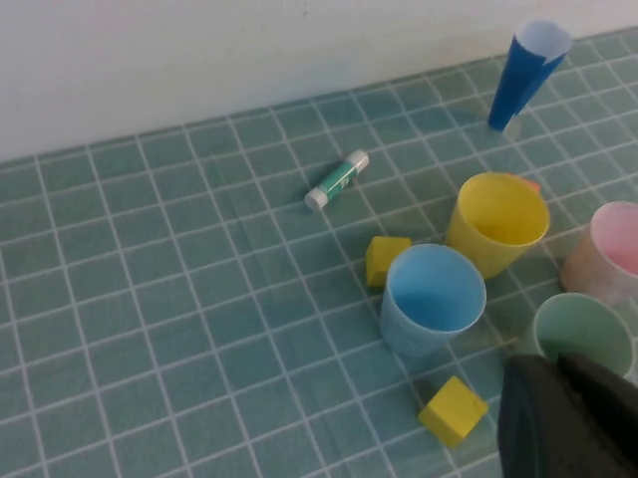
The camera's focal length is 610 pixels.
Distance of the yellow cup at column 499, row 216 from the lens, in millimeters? 561 mm
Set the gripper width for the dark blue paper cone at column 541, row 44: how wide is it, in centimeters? 4.4 cm
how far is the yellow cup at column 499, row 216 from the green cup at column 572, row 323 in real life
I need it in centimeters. 11.9 cm
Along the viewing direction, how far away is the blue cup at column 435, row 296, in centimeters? 52.7 cm
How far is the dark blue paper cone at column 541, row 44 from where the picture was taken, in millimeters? 602 mm
